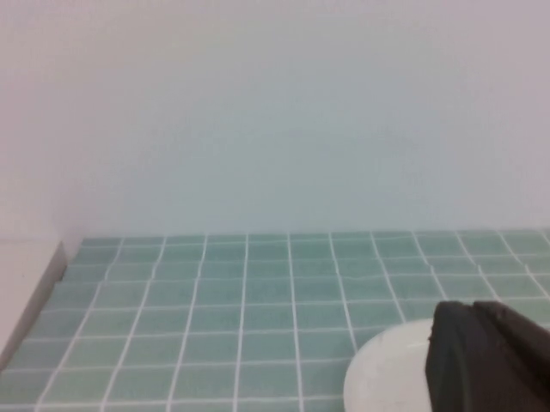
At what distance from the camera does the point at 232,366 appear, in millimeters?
397 millimeters
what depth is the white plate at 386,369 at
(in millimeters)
384 millimeters
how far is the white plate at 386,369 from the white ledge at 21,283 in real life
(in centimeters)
35.3 centimeters
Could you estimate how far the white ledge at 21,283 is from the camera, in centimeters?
50.9 centimeters
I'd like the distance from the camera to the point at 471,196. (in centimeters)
57.5 centimeters
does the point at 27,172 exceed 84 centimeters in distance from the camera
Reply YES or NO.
NO
